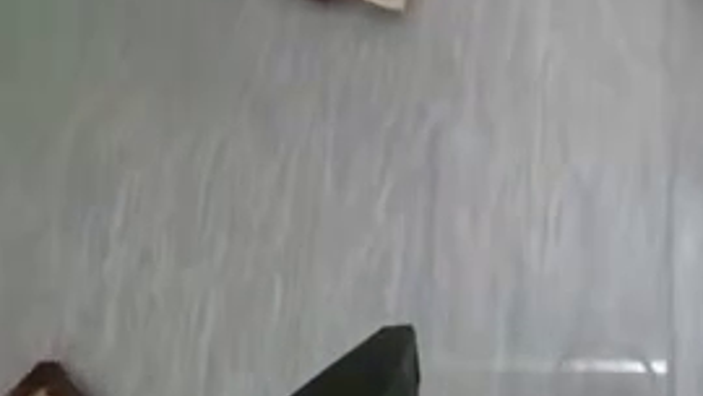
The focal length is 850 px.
Is point <227, 16> more than 60 cm from where the picture was taken? Reply YES or NO. -> NO
Which is the closer of the two, point <462, 324> or point <82, 269>? -> Point <462, 324> is in front.
How much distance lies between point <462, 324> and point <82, 269>, point to point? Measure in centimetres. -> Around 16.7 cm, point to point.
What's the z-distance of point <503, 173> from the camera? Measure in centimetres. -> Depth: 34.6 cm.
